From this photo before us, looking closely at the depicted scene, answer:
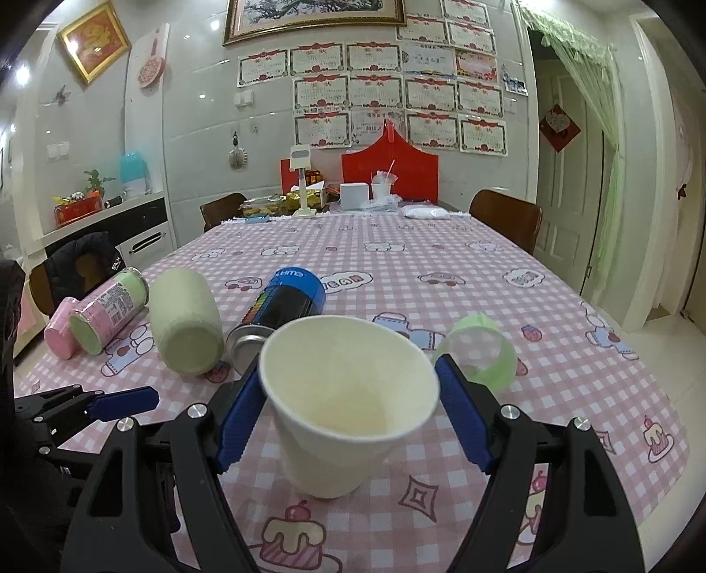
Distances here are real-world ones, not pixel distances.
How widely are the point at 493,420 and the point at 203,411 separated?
0.295ft

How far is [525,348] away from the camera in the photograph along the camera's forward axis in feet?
0.767

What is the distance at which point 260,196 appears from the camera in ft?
4.276

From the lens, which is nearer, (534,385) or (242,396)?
(242,396)

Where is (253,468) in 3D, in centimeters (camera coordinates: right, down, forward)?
(-6.4, 11.7, 14.0)

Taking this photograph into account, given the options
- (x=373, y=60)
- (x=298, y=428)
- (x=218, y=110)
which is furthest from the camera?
(x=218, y=110)

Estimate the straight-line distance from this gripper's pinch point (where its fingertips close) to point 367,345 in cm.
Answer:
1.2

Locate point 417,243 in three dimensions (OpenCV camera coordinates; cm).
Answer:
(13.2, -8.9, 53.8)

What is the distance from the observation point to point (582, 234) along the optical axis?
1519 millimetres

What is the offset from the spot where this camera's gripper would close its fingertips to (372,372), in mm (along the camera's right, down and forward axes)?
(9, 7, 5)

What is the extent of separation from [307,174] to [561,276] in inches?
82.47

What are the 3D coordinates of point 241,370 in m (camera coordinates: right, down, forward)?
(-0.084, 0.063, 0.190)

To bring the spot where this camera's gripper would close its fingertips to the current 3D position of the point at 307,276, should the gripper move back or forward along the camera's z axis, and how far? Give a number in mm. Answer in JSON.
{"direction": "forward", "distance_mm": 136}

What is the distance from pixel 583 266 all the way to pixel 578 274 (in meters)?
0.081

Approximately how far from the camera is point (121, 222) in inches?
37.52

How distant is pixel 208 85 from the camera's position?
1013 mm

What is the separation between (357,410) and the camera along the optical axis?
0.441 feet

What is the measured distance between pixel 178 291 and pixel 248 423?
0.186 m

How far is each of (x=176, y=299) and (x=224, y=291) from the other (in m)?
0.174

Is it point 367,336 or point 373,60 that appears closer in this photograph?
point 367,336

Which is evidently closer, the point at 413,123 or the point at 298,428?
the point at 298,428

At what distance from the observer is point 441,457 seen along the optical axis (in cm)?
14.6

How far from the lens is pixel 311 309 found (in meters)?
0.235

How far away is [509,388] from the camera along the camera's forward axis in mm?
191

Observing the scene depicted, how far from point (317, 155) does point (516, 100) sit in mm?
1131

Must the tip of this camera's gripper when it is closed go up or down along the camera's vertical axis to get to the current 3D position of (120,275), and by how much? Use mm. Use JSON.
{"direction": "up", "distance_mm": 55}

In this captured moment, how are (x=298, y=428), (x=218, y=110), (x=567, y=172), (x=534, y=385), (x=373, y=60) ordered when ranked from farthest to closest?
(x=567, y=172), (x=218, y=110), (x=373, y=60), (x=534, y=385), (x=298, y=428)
